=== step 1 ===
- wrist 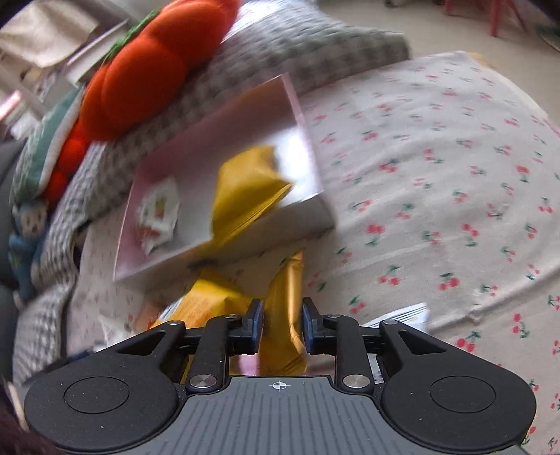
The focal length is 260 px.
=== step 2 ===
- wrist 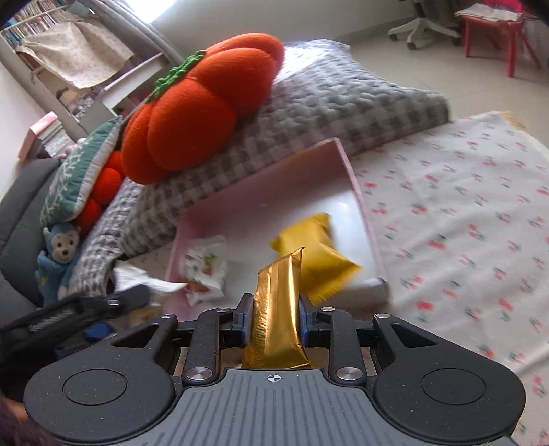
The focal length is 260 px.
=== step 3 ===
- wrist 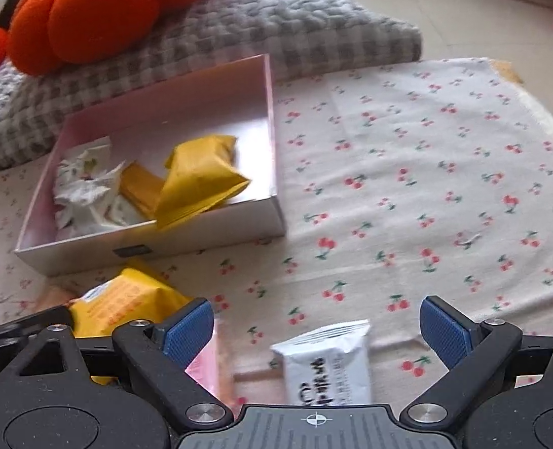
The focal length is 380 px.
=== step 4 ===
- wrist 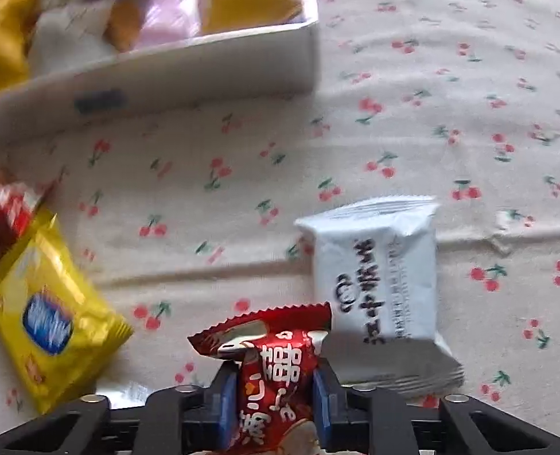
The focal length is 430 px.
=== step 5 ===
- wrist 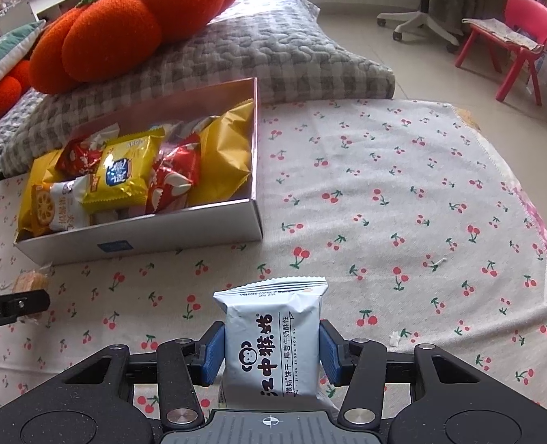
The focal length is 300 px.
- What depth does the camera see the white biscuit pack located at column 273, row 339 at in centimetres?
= 11.8
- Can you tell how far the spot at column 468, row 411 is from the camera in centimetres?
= 4.7
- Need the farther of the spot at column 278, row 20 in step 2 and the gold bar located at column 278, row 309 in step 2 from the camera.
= spot at column 278, row 20 in step 2
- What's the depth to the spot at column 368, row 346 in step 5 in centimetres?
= 8.7
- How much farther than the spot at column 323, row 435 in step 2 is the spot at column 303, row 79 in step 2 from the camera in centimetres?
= 33.2
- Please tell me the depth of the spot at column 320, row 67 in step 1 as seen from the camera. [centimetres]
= 26.4
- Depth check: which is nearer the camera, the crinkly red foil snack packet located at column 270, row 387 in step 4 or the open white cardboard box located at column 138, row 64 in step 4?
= crinkly red foil snack packet
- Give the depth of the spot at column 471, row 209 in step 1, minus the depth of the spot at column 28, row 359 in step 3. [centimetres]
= 7.8
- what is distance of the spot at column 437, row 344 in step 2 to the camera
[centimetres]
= 6.2
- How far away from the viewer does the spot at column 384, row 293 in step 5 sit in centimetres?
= 18.7
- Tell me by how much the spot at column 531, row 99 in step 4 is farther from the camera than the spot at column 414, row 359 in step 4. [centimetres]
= 6.4
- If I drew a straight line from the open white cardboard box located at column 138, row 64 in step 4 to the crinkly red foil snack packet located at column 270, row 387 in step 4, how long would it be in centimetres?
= 16.6
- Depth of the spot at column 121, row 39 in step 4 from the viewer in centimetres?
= 22.7
